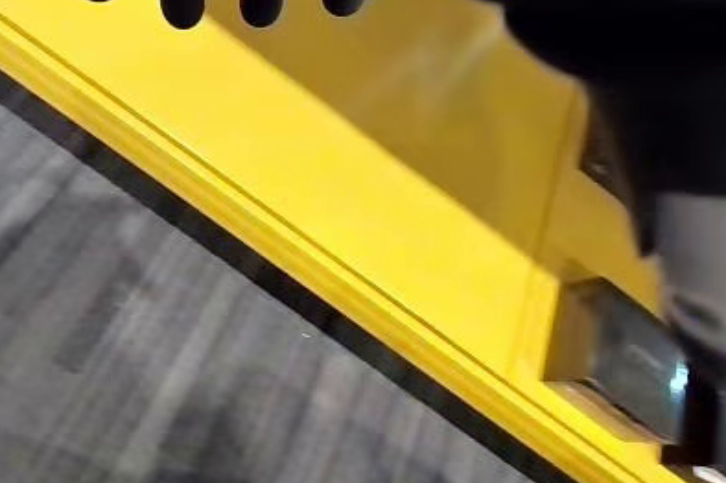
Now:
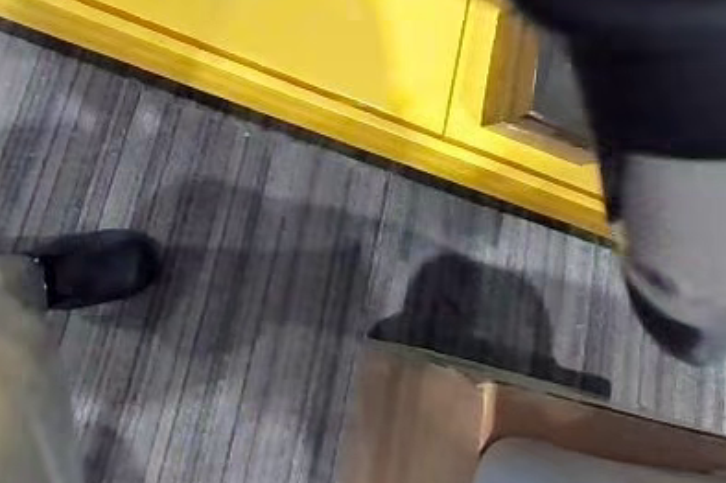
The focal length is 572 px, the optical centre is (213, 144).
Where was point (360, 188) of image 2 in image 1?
[398, 417]
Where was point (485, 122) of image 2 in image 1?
[544, 377]
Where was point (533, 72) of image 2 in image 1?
[589, 351]
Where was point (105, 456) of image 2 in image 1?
out of view
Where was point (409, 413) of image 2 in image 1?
out of view
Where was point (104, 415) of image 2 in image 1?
out of view
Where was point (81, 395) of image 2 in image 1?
out of view
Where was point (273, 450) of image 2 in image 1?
out of view
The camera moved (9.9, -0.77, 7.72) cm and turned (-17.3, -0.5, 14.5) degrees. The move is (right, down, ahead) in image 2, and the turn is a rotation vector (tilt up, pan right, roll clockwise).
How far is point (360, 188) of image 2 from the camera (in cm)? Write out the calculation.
Match in image 1: (398, 417)
Lens distortion: small
Corrected for the turn = (398, 417) rotated by (17.3, 0.5, -14.5) degrees = (426, 179)
Shift in x = 426 - 360 = 66 px
Pixels from centre = 426 - 213 = 213 px
Depth = (focal length * move right - pixels from centre * move ahead) / shift = (572 * 9.9 - 213 * 7.72) / 66 = (5662.8 - 1644.36) / 66 = 4018.44 / 66 = 60.9 cm
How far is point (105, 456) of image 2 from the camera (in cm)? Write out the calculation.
Match in image 1: out of view, so can't triangulate
Estimated depth ≈ 52.1 cm
